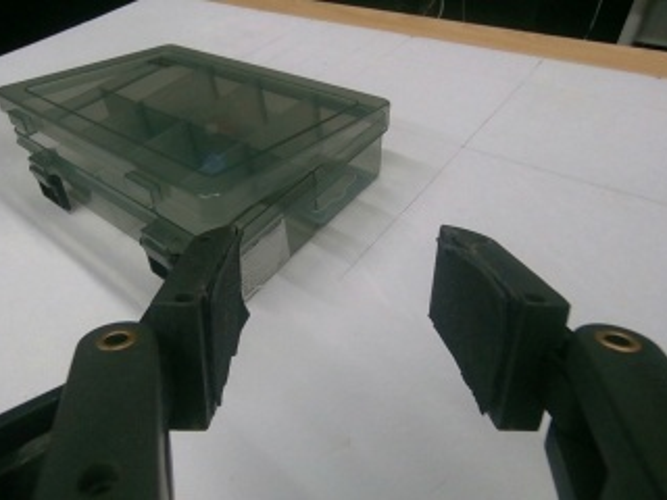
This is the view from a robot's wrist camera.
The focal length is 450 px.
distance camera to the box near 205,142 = 26 centimetres
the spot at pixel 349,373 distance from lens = 19 centimetres
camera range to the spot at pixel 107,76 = 30 centimetres
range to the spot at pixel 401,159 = 29 centimetres
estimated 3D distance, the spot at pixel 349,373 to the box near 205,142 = 16 centimetres
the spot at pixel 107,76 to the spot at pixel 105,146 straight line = 13 centimetres
